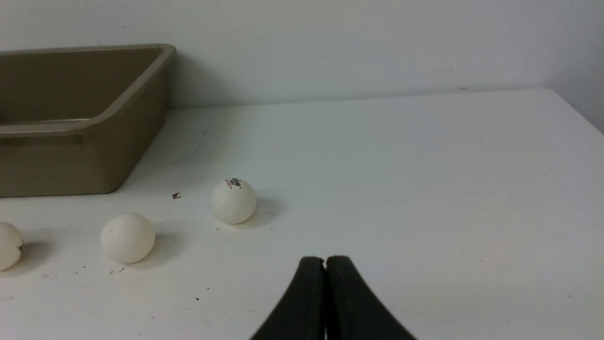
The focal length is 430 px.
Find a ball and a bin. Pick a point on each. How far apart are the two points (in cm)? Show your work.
Ball: at (233, 200), depth ≈ 35.6 cm
Bin: at (71, 161), depth ≈ 39.2 cm
Gap in the image plane ≈ 15.8 cm
Depth gap = 39.2 - 35.6 = 3.6 cm
Distance = √(gap in the image plane² + depth gap²) = √(15.8² + 3.6²) = 16.2 cm
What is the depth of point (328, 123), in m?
0.526
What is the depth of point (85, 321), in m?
0.306
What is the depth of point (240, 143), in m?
0.501
